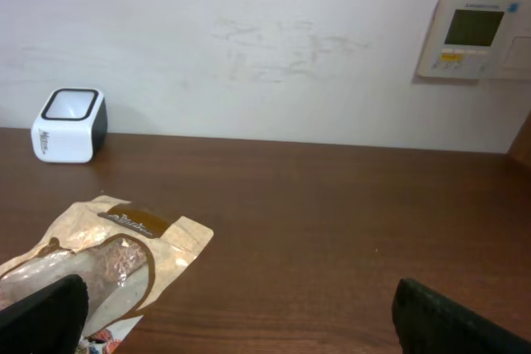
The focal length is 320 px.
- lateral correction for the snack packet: left
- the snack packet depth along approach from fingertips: 18 centimetres
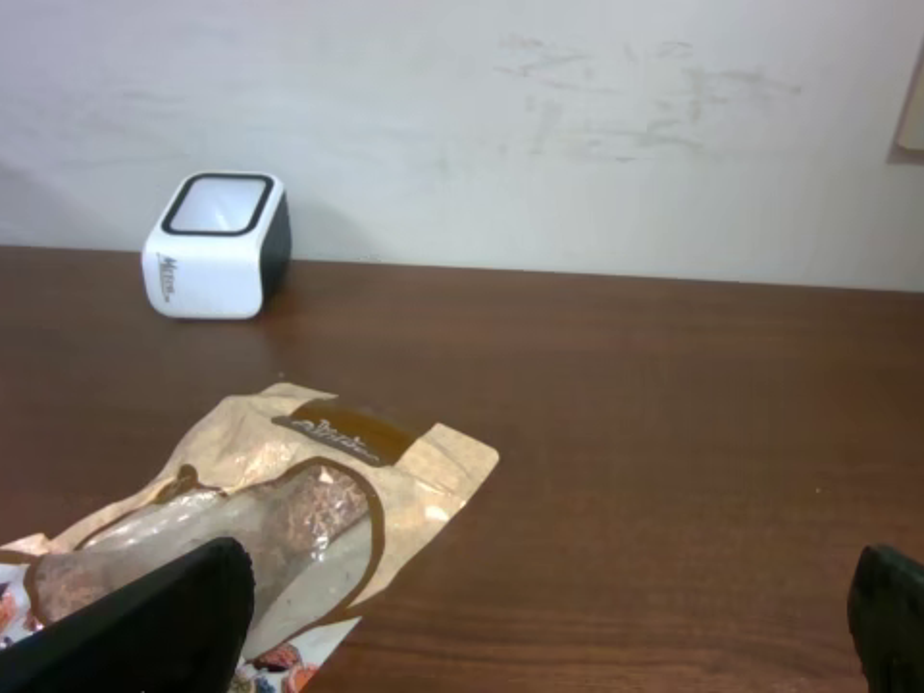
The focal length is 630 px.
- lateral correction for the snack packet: left
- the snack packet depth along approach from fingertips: 18 centimetres
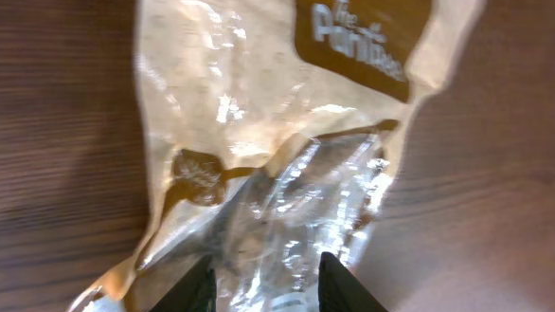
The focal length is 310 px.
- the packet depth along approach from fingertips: 4 centimetres
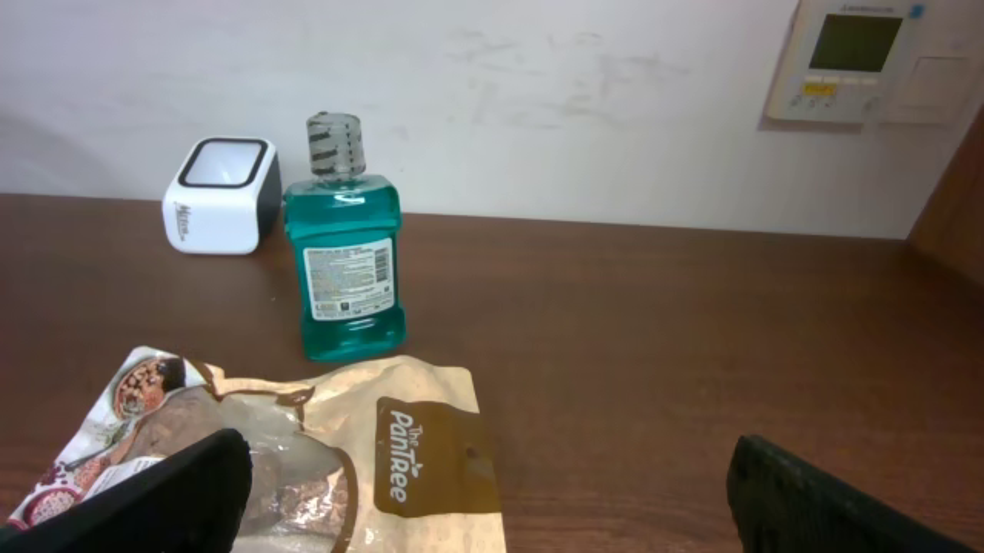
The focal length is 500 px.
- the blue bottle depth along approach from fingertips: 23 centimetres
